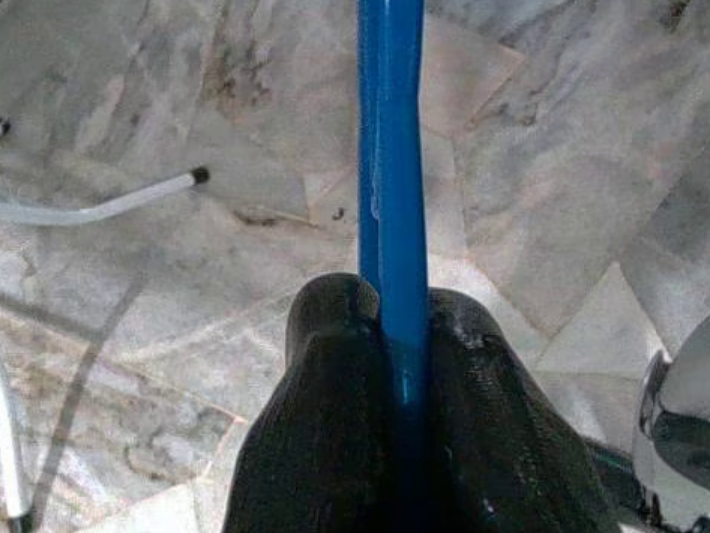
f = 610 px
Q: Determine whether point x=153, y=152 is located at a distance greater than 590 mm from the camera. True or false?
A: true
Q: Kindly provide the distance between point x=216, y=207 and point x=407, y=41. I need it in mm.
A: A straight line from point x=216, y=207 to point x=407, y=41 would be 923 mm long.
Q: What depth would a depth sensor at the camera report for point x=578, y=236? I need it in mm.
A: Point x=578, y=236 appears at a camera distance of 833 mm.
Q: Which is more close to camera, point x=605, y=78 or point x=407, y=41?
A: Of point x=407, y=41 and point x=605, y=78, the one nearer the lens is point x=407, y=41.
